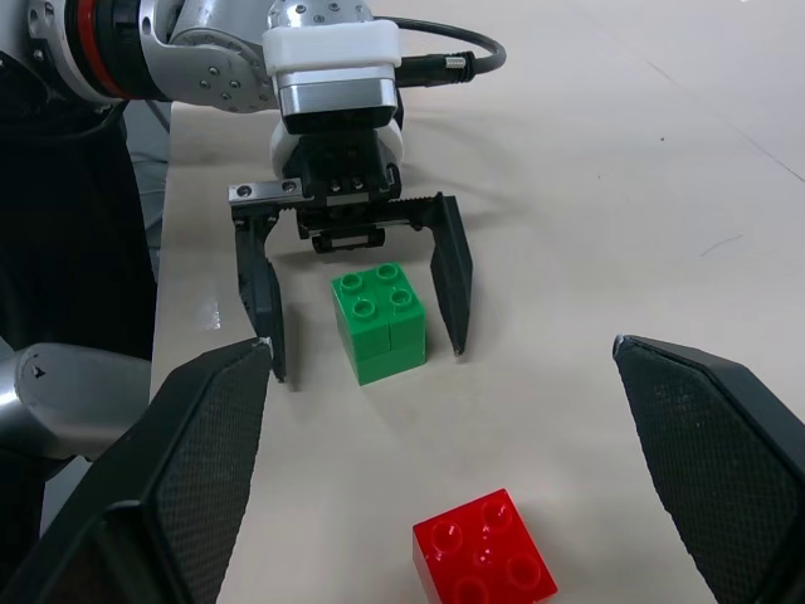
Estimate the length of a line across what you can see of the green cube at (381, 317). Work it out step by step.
True size ≈ 4.5 cm
Edge pixels: (366, 271), (399, 371)
Apparent size = √((399 − 366)² + (371 − 271)²) = 105 px
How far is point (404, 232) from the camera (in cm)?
27.2
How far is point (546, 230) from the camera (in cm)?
26.9
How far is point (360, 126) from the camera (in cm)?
18.7
